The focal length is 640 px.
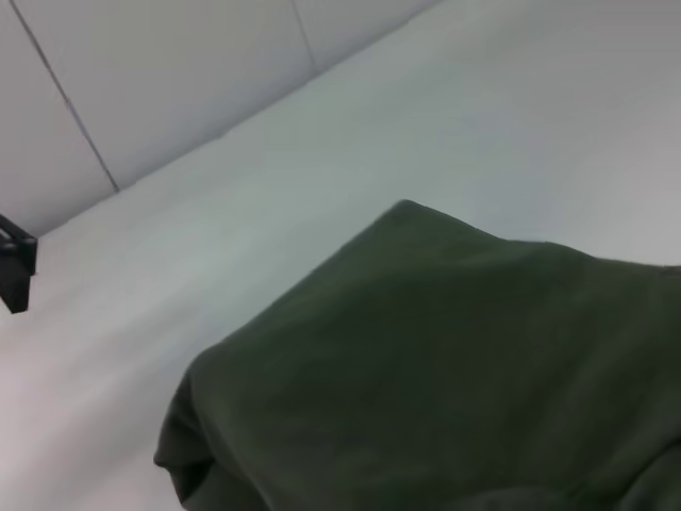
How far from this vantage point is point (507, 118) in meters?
0.640

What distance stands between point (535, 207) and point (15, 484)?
0.401 metres

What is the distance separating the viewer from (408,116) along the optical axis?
29.50 inches

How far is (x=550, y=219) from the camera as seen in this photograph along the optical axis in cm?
45.3

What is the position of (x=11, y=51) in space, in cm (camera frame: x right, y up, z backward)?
(-40.1, 24.6, -77.7)

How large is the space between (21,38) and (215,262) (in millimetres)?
421

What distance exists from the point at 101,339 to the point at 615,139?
1.485ft

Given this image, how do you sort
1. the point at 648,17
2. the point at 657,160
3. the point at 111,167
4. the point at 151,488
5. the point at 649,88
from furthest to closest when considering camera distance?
the point at 111,167 → the point at 648,17 → the point at 649,88 → the point at 657,160 → the point at 151,488

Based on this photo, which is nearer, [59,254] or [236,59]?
[59,254]

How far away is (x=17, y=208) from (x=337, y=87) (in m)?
0.469

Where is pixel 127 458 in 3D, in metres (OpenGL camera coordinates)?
(-0.136, -0.125, -0.404)

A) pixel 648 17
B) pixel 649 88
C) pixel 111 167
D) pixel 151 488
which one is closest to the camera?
pixel 151 488

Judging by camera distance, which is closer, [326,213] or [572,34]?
[326,213]

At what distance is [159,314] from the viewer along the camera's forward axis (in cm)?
54.9

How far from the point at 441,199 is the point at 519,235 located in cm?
10.4

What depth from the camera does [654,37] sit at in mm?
689

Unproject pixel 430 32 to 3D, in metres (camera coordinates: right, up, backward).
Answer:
(0.136, 0.366, -1.055)

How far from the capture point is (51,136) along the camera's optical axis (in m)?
0.830

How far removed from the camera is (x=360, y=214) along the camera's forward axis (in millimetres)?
576

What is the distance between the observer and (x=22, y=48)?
0.784 m

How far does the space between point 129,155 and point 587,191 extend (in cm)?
64.7

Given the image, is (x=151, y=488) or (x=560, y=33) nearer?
(x=151, y=488)

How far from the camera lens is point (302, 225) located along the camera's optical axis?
602 mm
